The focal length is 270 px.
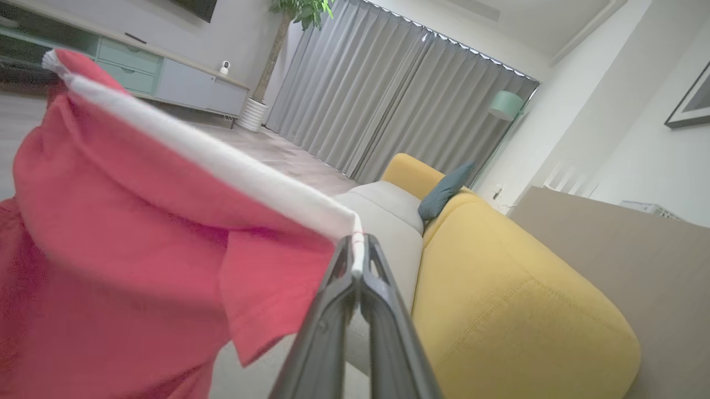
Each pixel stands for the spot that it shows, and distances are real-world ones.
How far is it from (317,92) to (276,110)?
693 millimetres

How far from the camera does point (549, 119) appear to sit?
1.914 meters

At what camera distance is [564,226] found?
1008 millimetres

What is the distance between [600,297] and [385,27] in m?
3.973

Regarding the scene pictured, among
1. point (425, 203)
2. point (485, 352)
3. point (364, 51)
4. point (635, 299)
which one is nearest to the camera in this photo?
point (485, 352)

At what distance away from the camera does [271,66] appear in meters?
3.341

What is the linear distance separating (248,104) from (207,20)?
948 millimetres

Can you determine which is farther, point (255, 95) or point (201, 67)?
point (255, 95)

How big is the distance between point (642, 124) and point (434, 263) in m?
1.392

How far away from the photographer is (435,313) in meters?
0.656

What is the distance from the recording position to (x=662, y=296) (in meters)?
0.512

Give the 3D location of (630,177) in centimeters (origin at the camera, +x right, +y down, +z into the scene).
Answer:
(127.7, -20.6, 122.0)

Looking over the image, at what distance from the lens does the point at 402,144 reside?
12.043ft

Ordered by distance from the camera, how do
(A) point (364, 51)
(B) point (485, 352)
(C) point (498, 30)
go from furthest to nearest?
(A) point (364, 51) > (C) point (498, 30) > (B) point (485, 352)

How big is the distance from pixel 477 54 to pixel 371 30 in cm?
137.3

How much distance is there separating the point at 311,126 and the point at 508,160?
2.662 meters

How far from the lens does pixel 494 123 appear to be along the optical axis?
10.896ft

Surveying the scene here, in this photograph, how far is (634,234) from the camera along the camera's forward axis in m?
0.669

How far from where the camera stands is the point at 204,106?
258.6 centimetres

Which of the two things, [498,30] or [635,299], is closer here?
[635,299]

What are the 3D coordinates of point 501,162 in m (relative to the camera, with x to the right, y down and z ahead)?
(1.439, -0.593, 2.689)

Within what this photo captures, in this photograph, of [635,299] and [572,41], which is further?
[572,41]

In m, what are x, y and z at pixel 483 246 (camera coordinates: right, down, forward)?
(0.330, 0.064, 0.702)
